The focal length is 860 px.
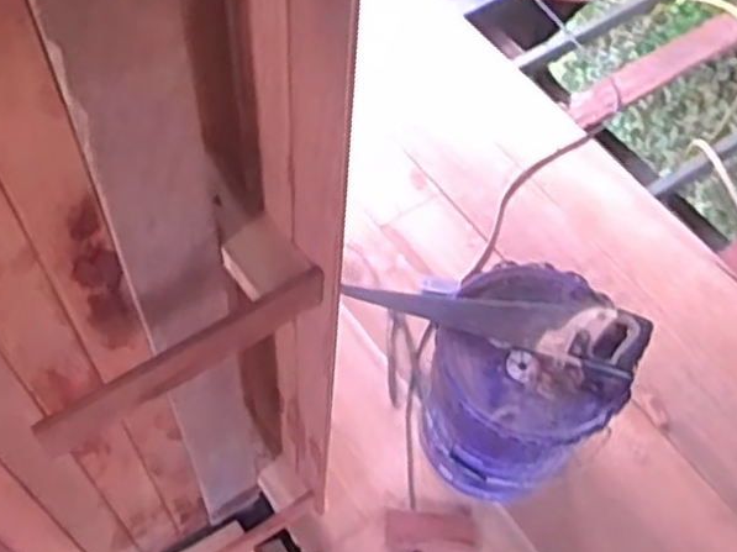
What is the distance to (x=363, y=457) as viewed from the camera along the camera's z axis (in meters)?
1.58

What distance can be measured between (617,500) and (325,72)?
121.5 cm

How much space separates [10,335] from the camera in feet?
2.48

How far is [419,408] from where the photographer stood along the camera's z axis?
163.9cm

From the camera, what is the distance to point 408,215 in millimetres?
1891

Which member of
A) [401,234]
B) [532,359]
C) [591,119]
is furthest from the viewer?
[591,119]

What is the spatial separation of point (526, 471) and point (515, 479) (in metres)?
0.04

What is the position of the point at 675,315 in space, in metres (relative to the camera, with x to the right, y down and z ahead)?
(0.621, 0.080, 1.795)

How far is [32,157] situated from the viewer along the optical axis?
615 millimetres

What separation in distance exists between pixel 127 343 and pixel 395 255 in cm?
96.3

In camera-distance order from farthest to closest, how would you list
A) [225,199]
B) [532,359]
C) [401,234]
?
[401,234]
[532,359]
[225,199]

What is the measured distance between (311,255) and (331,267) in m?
0.02

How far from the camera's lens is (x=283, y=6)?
606 mm

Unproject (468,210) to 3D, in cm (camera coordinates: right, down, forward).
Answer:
(21.5, -14.1, 187.8)

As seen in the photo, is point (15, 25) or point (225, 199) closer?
point (15, 25)

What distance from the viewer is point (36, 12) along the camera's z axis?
20.68 inches

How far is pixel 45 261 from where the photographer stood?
711mm

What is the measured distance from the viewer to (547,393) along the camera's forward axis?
4.302 feet

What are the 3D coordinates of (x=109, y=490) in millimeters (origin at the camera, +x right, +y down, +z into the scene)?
(-345, 286, 1133)

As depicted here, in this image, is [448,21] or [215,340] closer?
[215,340]

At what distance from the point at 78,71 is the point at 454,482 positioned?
1138mm

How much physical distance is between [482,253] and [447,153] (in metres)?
0.23

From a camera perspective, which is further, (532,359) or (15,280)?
(532,359)
